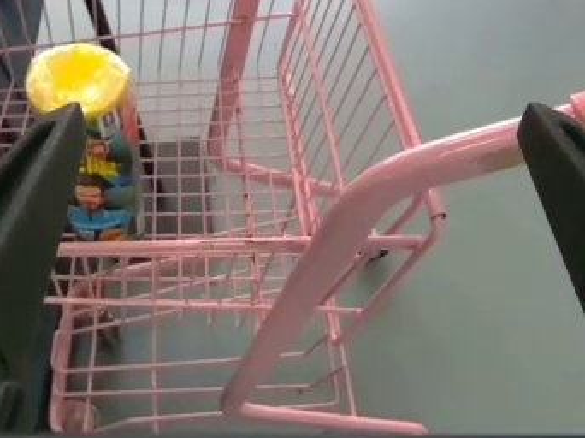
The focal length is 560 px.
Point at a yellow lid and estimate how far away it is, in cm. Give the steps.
Pixel: (77, 72)
Edges: (28, 74), (127, 84)
Size in pixels = sqrt((127 - 28)^2 + (84 - 74)^2) = 100 px
True size ≈ 6.6 cm
Depth = focal length * true size / size in pixels = 560 * 6.6 / 100 = 37.0 cm
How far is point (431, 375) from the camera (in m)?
1.035
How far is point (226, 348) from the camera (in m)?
1.009
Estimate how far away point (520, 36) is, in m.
1.617
